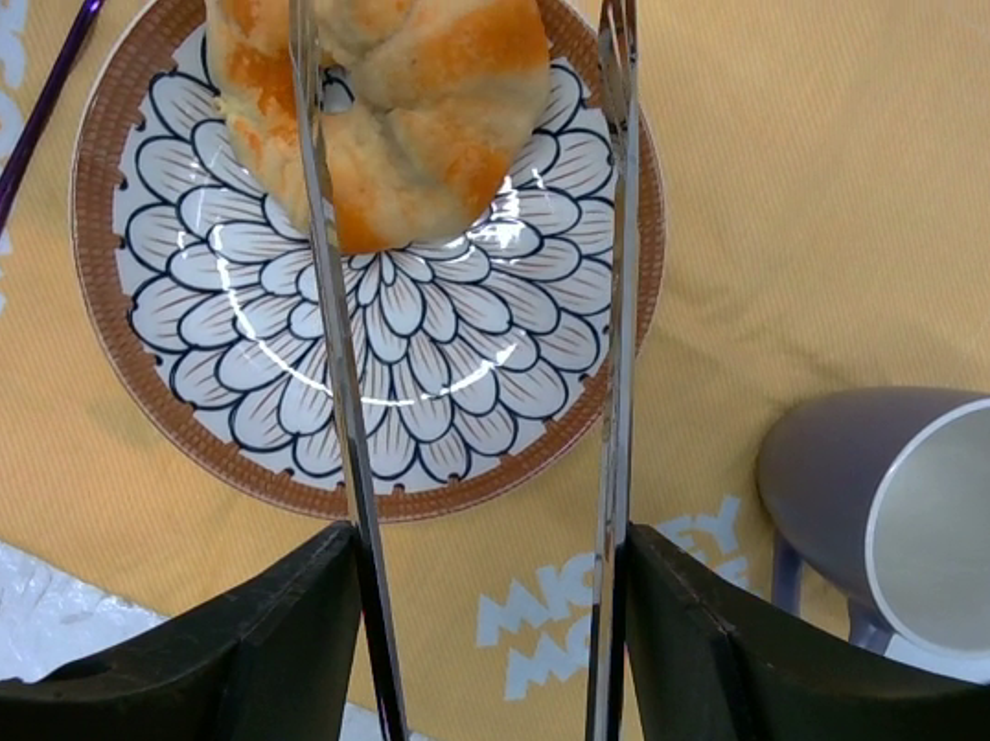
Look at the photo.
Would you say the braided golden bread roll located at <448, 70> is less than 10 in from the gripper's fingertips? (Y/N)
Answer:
Y
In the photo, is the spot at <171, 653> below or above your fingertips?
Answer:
below
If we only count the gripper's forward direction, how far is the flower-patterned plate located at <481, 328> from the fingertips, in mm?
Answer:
136 mm
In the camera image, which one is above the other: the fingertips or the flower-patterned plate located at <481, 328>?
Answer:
the flower-patterned plate located at <481, 328>
